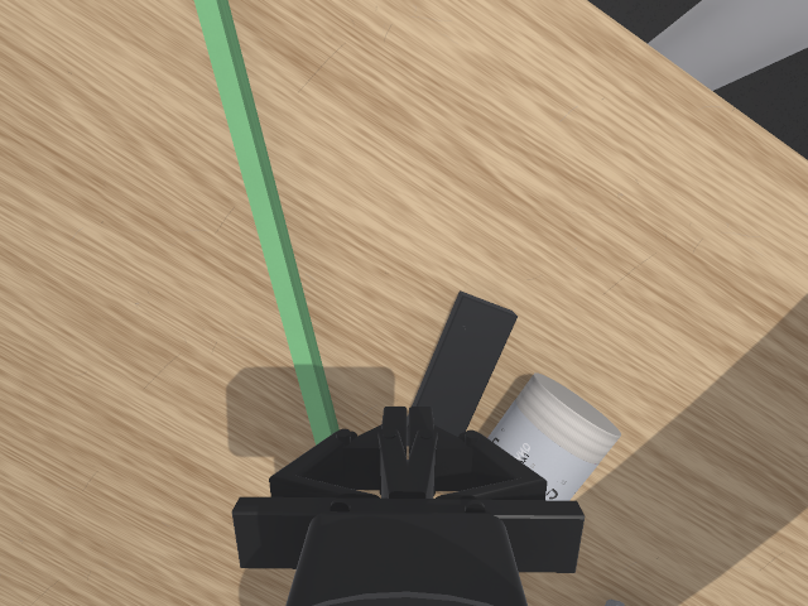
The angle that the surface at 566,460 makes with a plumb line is 87°.
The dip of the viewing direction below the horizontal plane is 78°.
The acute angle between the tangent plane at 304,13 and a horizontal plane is 0°.
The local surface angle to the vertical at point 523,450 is 45°.
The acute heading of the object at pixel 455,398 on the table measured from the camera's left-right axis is 69°.
